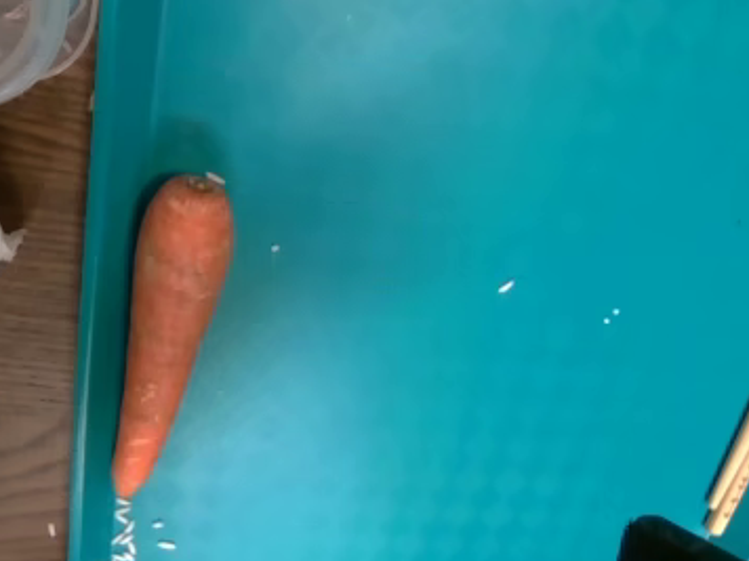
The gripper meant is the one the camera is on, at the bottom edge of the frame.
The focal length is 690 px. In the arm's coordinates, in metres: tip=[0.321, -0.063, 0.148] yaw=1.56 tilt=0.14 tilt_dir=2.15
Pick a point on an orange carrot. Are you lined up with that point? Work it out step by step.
Orange carrot: pixel (181, 257)
Going straight down, the gripper lands at: (240, 234)
Error right in the image ≈ -0.018 m
Error up in the image ≈ 0.001 m
Image right, in the arm's axes = (cos(yaw), sin(yaw)) = (cos(1.56), sin(1.56)) = (0.011, 1.000)
Image up, in the arm's axes = (-sin(yaw), cos(yaw)) = (-1.000, 0.011)
Move = error right × image right + error up × image up = -0.018 × (0.011, 1.000) + 0.001 × (-1.000, 0.011) = (-0.001, -0.018) m
Target = tip + move = (0.321, -0.063) + (-0.001, -0.018) = (0.320, -0.081) m
Length of the move = √((-0.001)² + (-0.018)²) = 0.018 m
Lined up (within 0.02 m)? 0.018 < 0.02, so yes
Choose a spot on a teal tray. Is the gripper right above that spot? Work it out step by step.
Teal tray: pixel (533, 120)
Going straight down, the gripper lands at: (240, 234)
Error right in the image ≈ 0.100 m
Error up in the image ≈ 0.039 m
Image right, in the arm's axes = (cos(yaw), sin(yaw)) = (cos(1.56), sin(1.56)) = (0.011, 1.000)
Image up, in the arm's axes = (-sin(yaw), cos(yaw)) = (-1.000, 0.011)
Move = error right × image right + error up × image up = 0.100 × (0.011, 1.000) + 0.039 × (-1.000, 0.011) = (-0.038, 0.100) m
Target = tip + move = (0.321, -0.063) + (-0.038, 0.100) = (0.283, 0.037) m
Length of the move = √((-0.038)² + 0.100²) = 0.107 m
Lined up (within 0.02 m)? 0.107 ≥ 0.02, so no
